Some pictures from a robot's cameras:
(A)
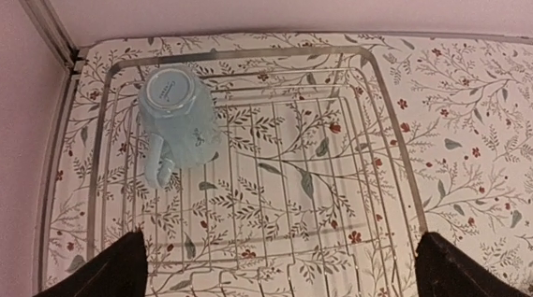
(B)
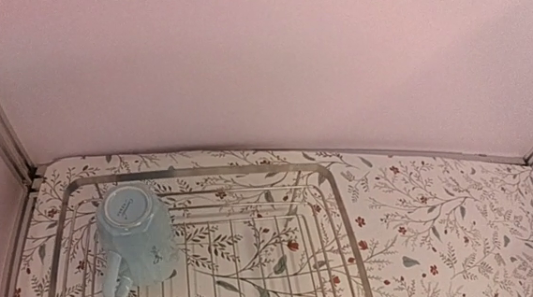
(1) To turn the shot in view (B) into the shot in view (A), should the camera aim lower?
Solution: yes
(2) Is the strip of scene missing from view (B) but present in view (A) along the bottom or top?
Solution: bottom
